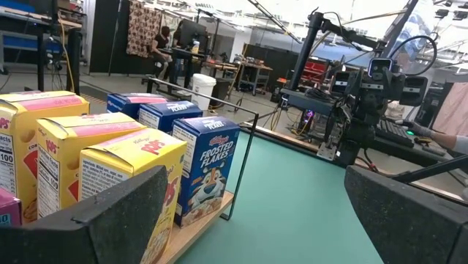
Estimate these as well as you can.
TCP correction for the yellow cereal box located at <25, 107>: left by 18.1 cm, up by 1.1 cm
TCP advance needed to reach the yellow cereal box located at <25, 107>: 8.9 cm
